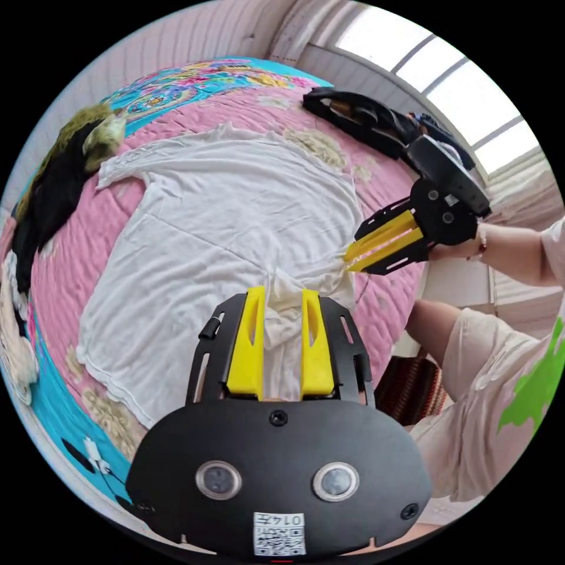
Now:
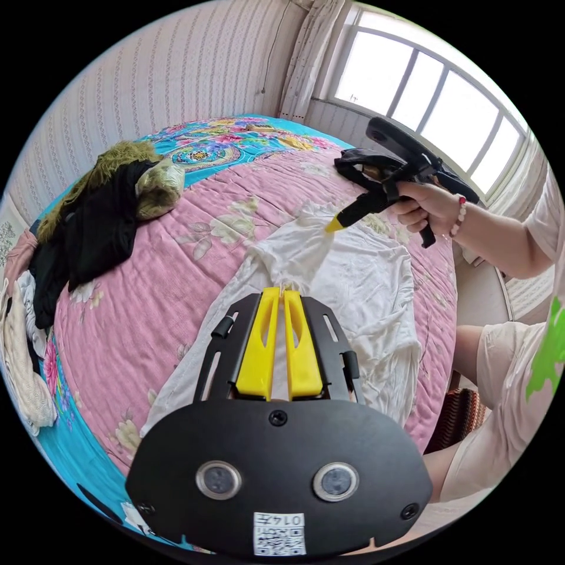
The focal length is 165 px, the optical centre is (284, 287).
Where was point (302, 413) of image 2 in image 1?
on the gripper
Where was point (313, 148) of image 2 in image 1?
[288, 85]
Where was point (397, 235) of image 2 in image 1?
[355, 171]
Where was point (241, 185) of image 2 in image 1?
[179, 122]
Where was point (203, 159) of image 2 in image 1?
[156, 104]
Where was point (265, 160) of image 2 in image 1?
[220, 96]
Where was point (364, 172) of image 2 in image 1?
[332, 107]
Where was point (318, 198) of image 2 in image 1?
[261, 127]
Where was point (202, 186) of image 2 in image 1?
[144, 130]
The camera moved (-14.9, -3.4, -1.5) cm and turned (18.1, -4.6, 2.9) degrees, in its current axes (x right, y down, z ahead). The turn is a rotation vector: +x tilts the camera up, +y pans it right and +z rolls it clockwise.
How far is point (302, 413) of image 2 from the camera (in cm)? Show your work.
Same point in image 1: it moves with the camera, so can't triangulate
Depth ≈ 4.7 cm
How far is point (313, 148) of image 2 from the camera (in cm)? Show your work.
Same point in image 1: (288, 85)
Lens distortion: too large to triangulate
Depth ≈ 73.3 cm
